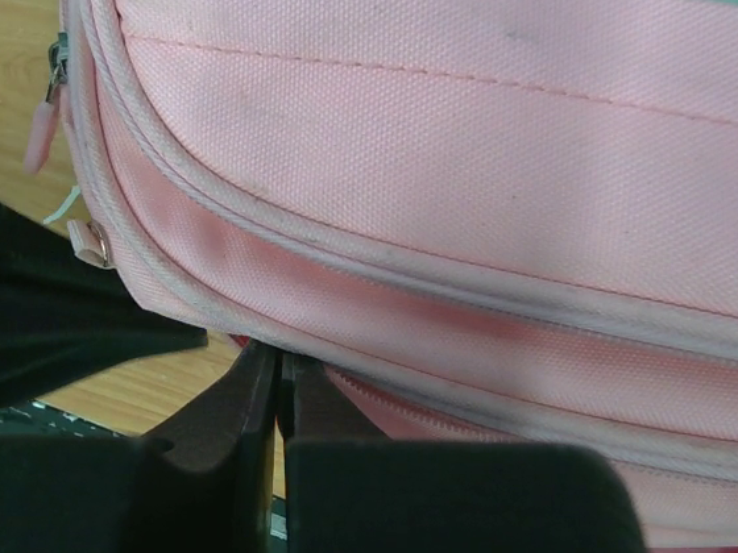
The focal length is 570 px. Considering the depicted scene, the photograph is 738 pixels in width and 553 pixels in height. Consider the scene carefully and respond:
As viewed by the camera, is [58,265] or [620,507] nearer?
[620,507]

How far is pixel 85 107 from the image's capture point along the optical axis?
0.377 ft

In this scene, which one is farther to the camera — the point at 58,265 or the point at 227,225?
the point at 58,265

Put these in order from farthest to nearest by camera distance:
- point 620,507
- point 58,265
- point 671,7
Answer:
point 58,265 → point 671,7 → point 620,507

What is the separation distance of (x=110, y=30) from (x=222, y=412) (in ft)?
0.250

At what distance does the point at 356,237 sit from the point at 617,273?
46mm

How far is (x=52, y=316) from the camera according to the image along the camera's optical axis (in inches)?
5.97

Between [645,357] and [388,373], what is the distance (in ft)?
0.156

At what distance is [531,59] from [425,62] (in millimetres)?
18

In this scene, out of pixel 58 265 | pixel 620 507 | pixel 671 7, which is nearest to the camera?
pixel 620 507

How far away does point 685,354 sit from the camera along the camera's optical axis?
10.9 centimetres

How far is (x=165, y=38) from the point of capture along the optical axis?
4.10 inches

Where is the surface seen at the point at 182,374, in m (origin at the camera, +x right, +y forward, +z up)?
(-0.093, 0.273, -0.049)

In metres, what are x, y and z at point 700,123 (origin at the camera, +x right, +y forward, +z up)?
(0.053, 0.097, 0.025)

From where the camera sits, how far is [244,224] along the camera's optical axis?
107mm

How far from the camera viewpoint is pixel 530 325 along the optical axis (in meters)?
0.111

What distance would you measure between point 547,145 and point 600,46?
0.018 m

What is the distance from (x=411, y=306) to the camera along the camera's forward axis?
0.361 feet

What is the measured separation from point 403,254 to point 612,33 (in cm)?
5.0

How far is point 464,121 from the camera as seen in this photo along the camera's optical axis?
100mm

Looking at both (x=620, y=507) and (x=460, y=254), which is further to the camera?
(x=460, y=254)

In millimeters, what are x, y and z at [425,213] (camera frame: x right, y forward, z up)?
(10, 104, 11)

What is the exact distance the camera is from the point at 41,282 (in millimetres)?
154
